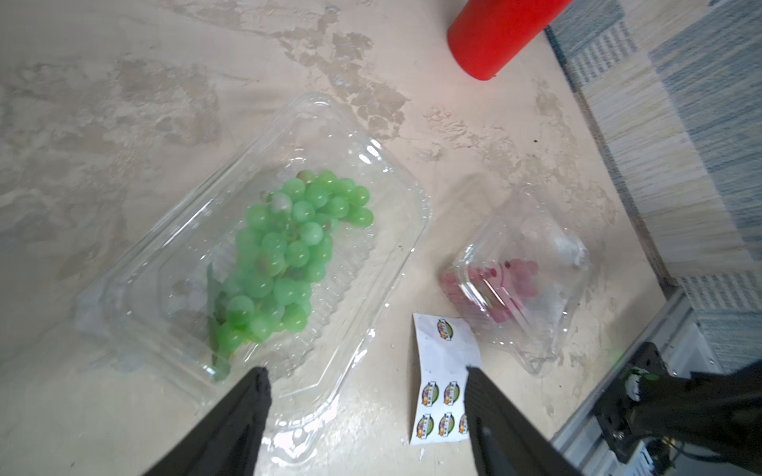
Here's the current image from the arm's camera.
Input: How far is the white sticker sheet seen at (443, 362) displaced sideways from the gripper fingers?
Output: Right by 0.078 m.
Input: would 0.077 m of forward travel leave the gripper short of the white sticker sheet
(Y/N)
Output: Y.
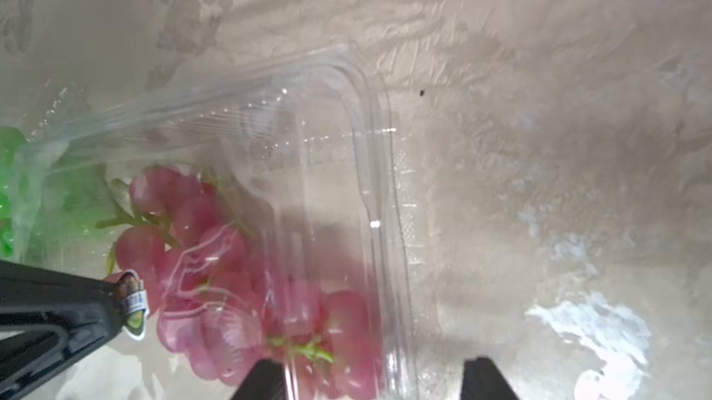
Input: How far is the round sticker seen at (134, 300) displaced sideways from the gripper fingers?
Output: Left by 0.088 m.
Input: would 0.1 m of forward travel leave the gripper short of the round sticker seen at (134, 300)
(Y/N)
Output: N.
